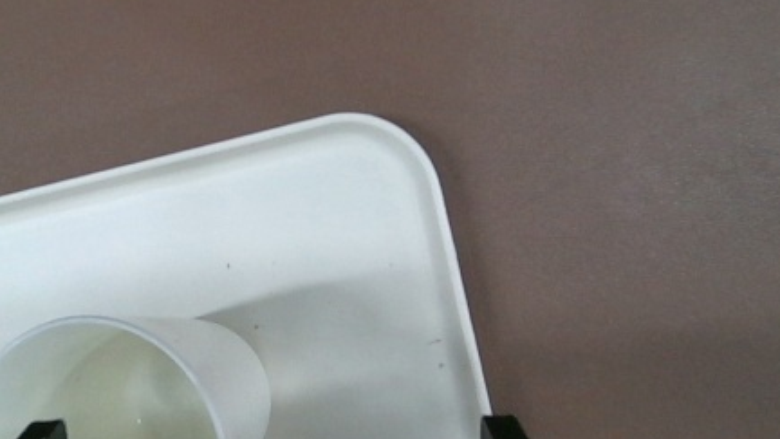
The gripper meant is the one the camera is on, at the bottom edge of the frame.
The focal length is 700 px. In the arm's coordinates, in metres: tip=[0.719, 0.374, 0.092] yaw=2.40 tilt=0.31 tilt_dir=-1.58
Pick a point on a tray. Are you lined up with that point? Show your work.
Tray: pixel (302, 235)
Going straight down, the gripper lands at: (340, 367)
Offset right in the image: about -0.013 m
Offset up in the image: about 0.047 m
Image right, in the arm's axes = (cos(yaw), sin(yaw)) = (cos(2.40), sin(2.40)) = (-0.737, 0.675)
Image up, in the arm's axes = (-sin(yaw), cos(yaw)) = (-0.675, -0.737)
Move = offset right * image right + offset up * image up = -0.013 * (-0.737, 0.675) + 0.047 * (-0.675, -0.737) = (-0.022, -0.043) m
New position = tip + move = (0.719, 0.374) + (-0.022, -0.043) = (0.697, 0.331) m
Distance to move = sqrt((-0.022)^2 + (-0.043)^2) = 0.048 m
Lined up (within 0.02 m)? 0.048 >= 0.02, so no
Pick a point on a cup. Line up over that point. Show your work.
Cup: pixel (161, 401)
Going straight down, the gripper lands at: (340, 367)
Offset right in the image: about -0.069 m
Offset up in the image: about -0.014 m
Image right, in the arm's axes = (cos(yaw), sin(yaw)) = (cos(2.40), sin(2.40)) = (-0.737, 0.675)
Image up, in the arm's axes = (-sin(yaw), cos(yaw)) = (-0.675, -0.737)
Move = offset right * image right + offset up * image up = -0.069 * (-0.737, 0.675) + (-0.014) * (-0.675, -0.737) = (0.060, -0.036) m
New position = tip + move = (0.719, 0.374) + (0.060, -0.036) = (0.779, 0.338) m
Distance to move = sqrt(0.060^2 + (-0.036)^2) = 0.070 m
Lined up before moving (within 0.02 m)? 0.070 >= 0.02, so no
